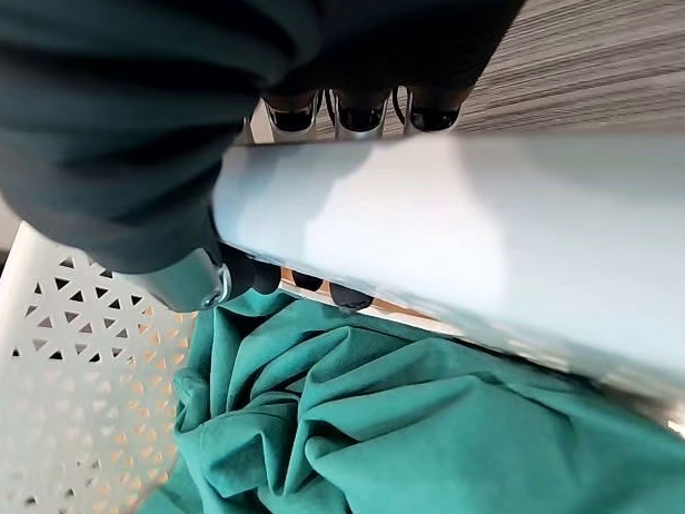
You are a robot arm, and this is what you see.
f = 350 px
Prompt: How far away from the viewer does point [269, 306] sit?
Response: 15.6cm

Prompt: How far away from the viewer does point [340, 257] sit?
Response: 7.8cm

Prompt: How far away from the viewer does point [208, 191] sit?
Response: 6.7cm

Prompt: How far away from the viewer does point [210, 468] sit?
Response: 13.7cm

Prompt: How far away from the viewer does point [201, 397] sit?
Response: 17.0cm

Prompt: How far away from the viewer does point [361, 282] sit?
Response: 8.0cm

